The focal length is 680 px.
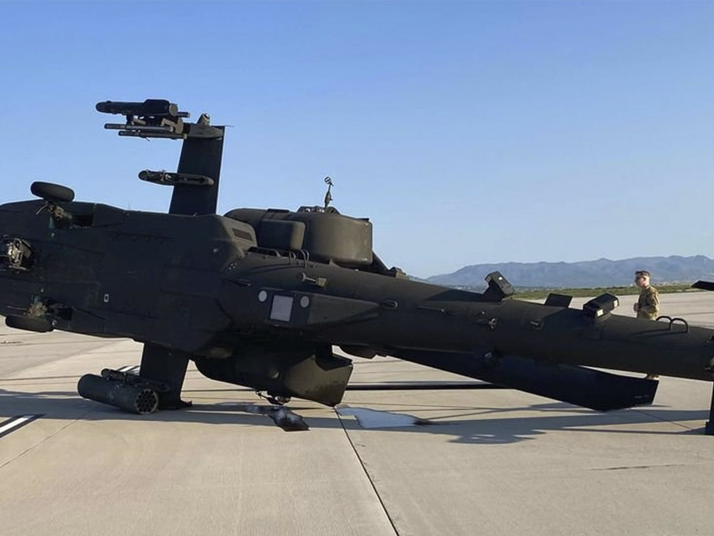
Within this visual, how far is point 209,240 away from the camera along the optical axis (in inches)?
396

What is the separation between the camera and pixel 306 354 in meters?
10.1

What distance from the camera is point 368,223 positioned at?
10920 millimetres

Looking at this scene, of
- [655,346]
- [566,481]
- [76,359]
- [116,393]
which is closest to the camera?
[566,481]

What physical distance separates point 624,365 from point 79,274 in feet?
26.3

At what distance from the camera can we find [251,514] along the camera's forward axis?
5363mm

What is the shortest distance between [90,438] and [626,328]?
6.68 m

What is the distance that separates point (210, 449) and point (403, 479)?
2.46 metres

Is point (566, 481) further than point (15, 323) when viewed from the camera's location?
No

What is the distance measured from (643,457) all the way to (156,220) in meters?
7.42

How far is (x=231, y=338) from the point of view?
10.3 meters

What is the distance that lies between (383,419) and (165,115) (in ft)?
19.0

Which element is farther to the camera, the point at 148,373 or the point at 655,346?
the point at 148,373

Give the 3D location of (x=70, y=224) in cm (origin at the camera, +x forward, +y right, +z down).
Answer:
(1083, -458, -70)

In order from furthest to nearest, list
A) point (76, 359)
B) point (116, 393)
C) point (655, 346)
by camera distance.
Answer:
point (76, 359) > point (116, 393) > point (655, 346)

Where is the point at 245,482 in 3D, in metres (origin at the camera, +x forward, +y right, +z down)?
(6.30, -1.03, 1.97)

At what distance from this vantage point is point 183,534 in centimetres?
496

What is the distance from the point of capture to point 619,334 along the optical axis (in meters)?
8.31

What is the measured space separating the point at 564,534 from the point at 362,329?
4716mm

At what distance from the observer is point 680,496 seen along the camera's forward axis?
572 cm

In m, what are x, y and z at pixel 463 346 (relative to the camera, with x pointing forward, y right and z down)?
(8.89, 1.37, 1.02)

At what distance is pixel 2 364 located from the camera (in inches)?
742
